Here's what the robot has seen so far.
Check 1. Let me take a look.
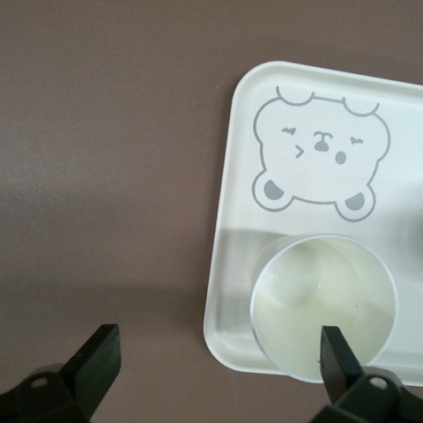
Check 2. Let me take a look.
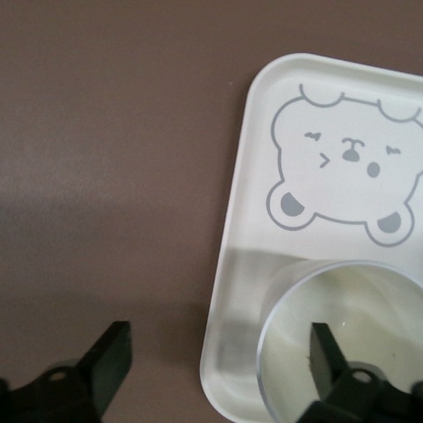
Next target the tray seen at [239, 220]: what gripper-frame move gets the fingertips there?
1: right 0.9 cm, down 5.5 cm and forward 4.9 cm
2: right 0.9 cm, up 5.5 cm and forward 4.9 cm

2

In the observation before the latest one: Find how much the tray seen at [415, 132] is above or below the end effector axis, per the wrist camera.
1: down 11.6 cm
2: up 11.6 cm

2

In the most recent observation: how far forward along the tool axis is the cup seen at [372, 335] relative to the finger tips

2.4 cm

